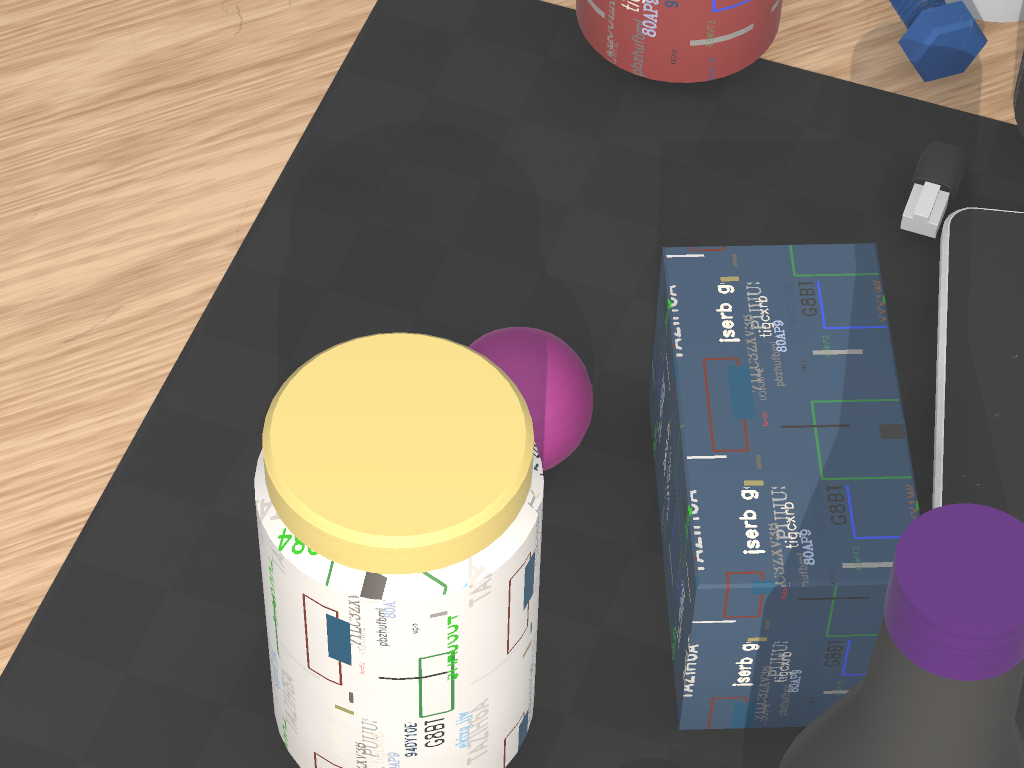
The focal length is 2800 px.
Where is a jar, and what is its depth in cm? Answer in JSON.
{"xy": [400, 556], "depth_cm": 67.0}
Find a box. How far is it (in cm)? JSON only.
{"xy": [775, 475], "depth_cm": 74.9}
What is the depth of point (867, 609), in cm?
73.8
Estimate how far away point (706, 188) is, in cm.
91.0
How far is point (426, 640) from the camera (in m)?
0.694
